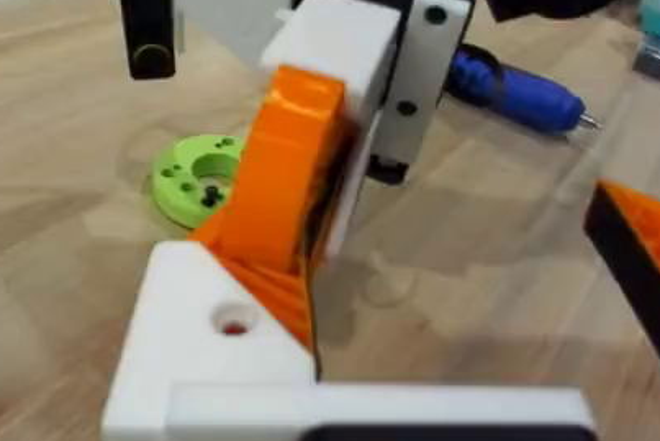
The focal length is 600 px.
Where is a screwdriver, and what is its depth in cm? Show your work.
Location: (487, 84)
Edges: (514, 120), (534, 76)
Apparent size = √((534 − 514)² + (120 − 76)²) = 48 px
Actual size ≈ 4.6 cm
Distance from the camera = focal length × actual size / apparent size = 600 × 4.6 / 48 = 57.5 cm
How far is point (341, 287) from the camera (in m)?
0.38
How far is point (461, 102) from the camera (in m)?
0.60
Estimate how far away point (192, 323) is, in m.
0.14
